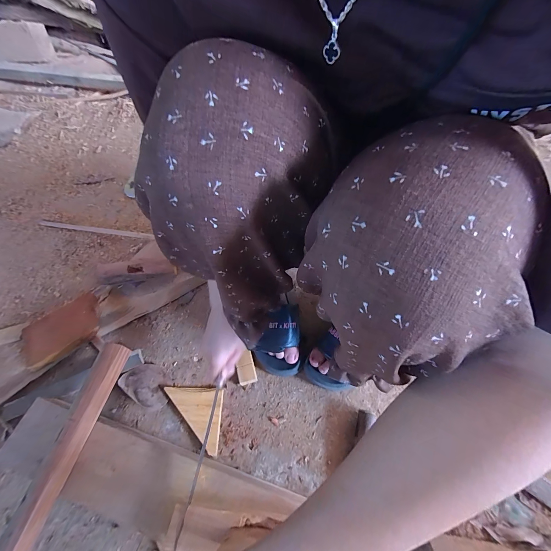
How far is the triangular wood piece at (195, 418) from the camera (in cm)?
47.7
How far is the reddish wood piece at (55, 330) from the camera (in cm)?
54.5
